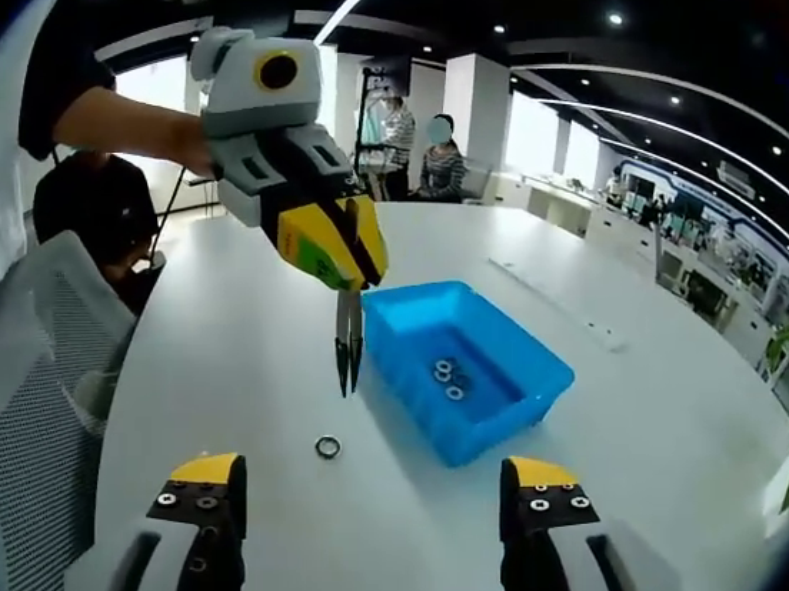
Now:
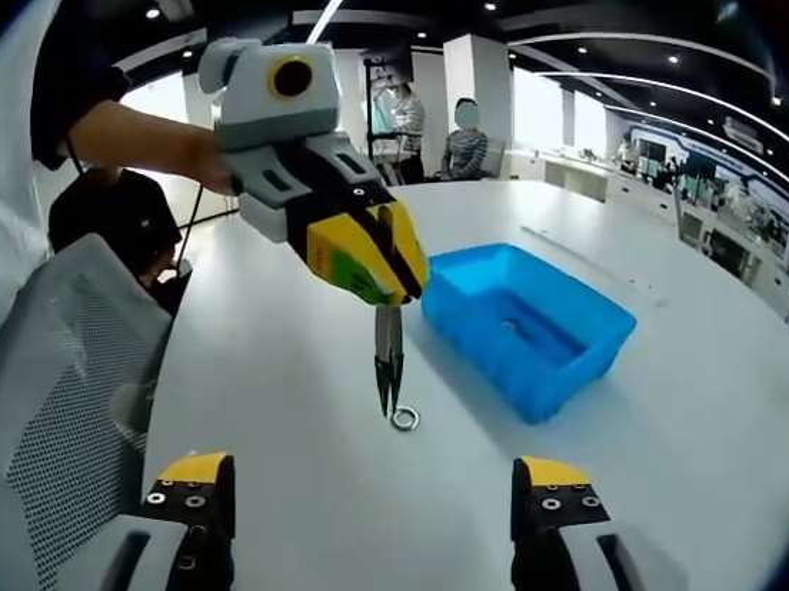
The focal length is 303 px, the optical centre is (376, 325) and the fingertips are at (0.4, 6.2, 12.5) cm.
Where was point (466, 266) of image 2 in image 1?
[410, 303]
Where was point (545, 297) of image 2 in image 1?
[489, 339]
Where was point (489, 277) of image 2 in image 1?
[435, 314]
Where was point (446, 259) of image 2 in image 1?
[389, 295]
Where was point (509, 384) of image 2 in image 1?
[432, 427]
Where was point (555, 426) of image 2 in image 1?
[477, 469]
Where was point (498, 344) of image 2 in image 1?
[423, 389]
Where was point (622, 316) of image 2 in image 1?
[561, 369]
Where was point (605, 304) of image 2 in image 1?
[546, 356]
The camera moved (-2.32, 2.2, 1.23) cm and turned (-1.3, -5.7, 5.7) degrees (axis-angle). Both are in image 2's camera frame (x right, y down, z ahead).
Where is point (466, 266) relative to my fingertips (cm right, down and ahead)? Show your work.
In image 1: (410, 303)
Lens distortion: too large to triangulate
Estimated depth ~ 28.1 cm
Right of the camera ~ 8.7 cm
Down from the camera ~ -5.7 cm
From the fingertips = (right, down, depth) - fingertips = (8.7, -5.7, 28.1) - (0.4, 6.2, 12.5) = (8.3, -11.9, 15.6) cm
Is that point where the fingertips would close? no
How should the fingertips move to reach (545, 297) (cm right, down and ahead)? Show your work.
In image 1: (489, 339)
Lens distortion: too large to triangulate
Estimated depth ~ 26.1 cm
Right of the camera ~ 16.4 cm
Down from the camera ~ -2.7 cm
From the fingertips = (right, down, depth) - fingertips = (16.4, -2.7, 26.1) - (0.4, 6.2, 12.5) = (16.0, -8.9, 13.6) cm
Is that point where the fingertips would close? no
